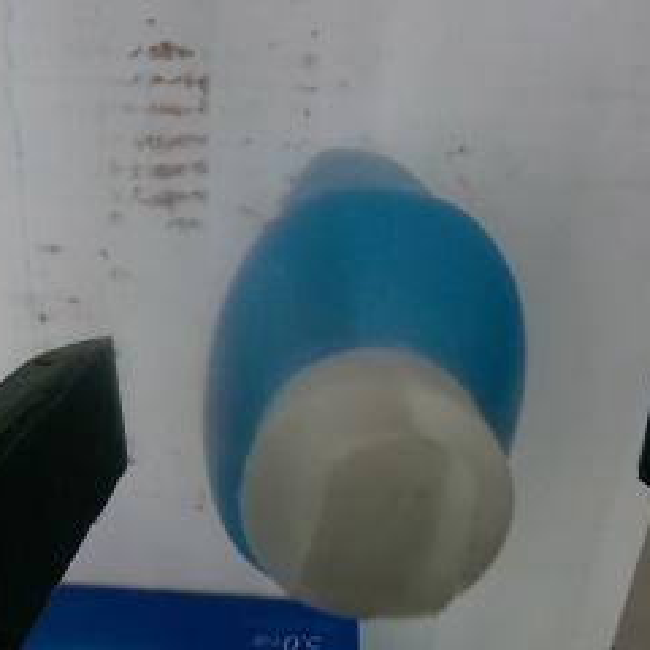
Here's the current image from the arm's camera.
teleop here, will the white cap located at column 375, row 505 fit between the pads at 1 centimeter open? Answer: no
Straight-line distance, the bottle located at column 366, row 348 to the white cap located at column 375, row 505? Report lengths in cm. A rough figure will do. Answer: 2
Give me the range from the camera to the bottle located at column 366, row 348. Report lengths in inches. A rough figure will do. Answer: 3
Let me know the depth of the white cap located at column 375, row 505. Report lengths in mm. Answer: 59
